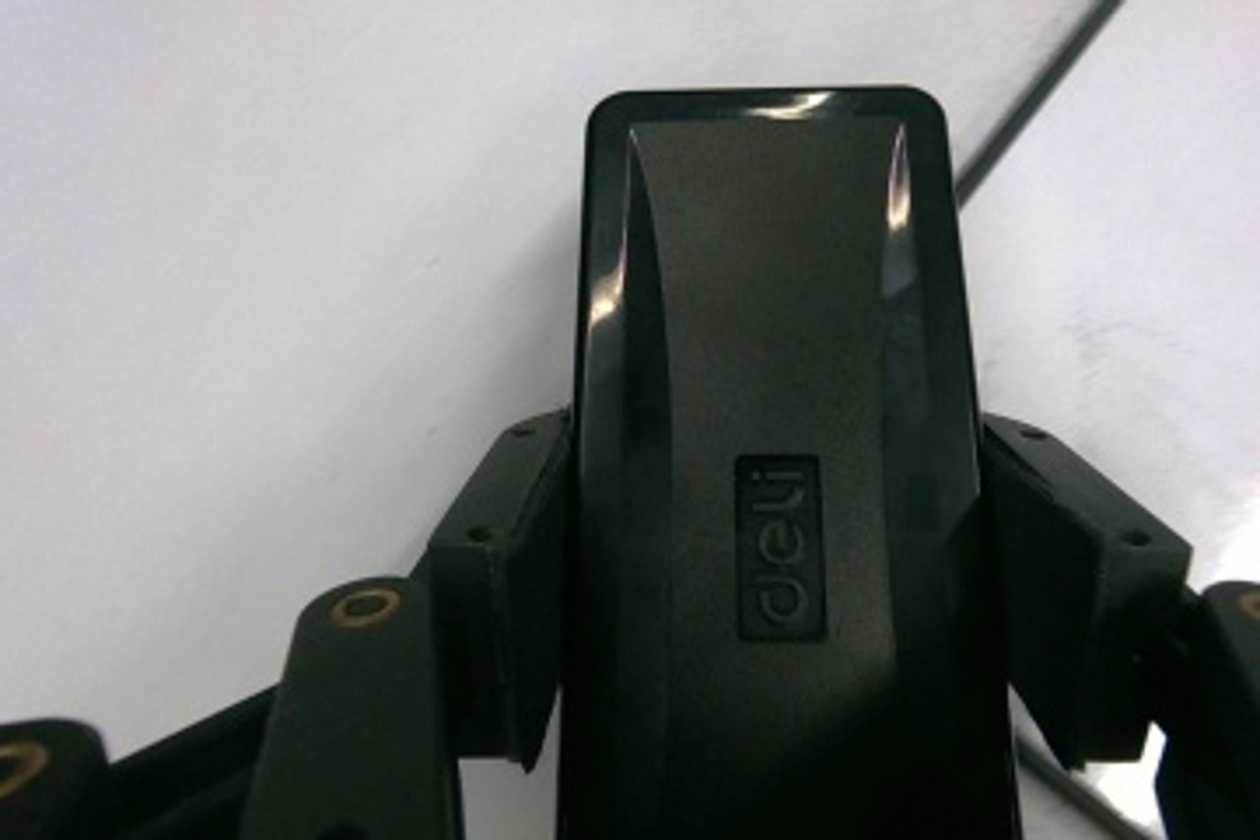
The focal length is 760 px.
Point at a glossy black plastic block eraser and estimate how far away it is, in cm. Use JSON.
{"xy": [789, 680], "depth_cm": 7.2}
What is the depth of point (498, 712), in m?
0.067
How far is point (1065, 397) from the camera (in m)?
0.120
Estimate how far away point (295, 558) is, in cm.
12.9
